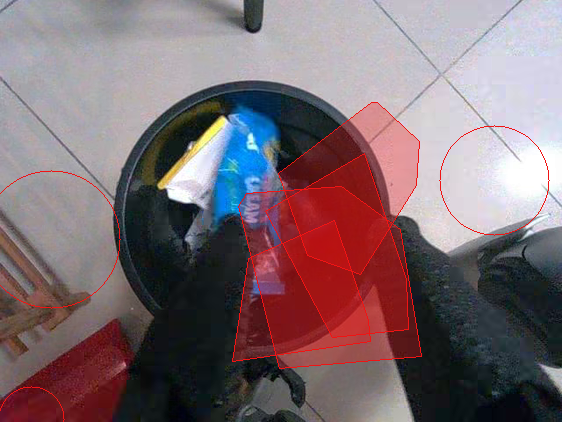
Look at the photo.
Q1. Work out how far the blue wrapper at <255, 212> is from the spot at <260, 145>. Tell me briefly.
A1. About 7.1 centimetres, straight-line.

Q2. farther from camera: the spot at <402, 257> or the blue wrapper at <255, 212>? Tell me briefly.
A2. The blue wrapper at <255, 212>.

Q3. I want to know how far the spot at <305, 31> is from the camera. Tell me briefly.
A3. Depth: 59.6 centimetres.

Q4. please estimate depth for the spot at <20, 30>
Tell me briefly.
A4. 56.7 centimetres, roughly.

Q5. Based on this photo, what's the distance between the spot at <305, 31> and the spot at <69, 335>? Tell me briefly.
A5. Around 60.5 centimetres, point to point.

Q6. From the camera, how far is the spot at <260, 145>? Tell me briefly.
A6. I'd estimate 38.0 centimetres.

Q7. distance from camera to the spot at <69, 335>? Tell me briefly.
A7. Around 53.7 centimetres.

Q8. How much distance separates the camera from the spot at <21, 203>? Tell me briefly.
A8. Its depth is about 55.1 centimetres.

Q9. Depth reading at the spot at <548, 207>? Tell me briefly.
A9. Roughly 61.6 centimetres.

